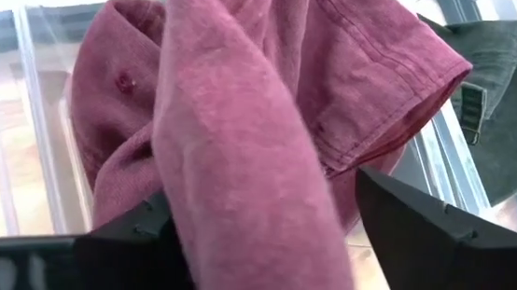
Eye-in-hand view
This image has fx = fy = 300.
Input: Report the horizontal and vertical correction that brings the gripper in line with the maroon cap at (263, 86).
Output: Left 9 millimetres, up 39 millimetres
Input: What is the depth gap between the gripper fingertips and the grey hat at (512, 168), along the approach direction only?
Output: About 150 millimetres
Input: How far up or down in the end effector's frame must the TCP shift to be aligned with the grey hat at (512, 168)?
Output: Down 76 millimetres
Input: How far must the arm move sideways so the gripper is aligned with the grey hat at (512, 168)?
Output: Right 221 millimetres
